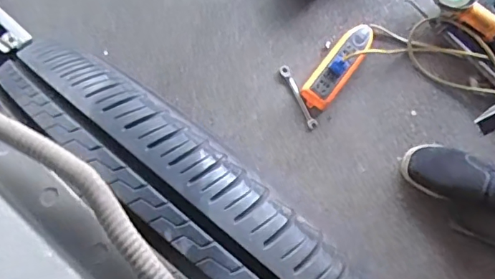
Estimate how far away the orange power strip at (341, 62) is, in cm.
108.2
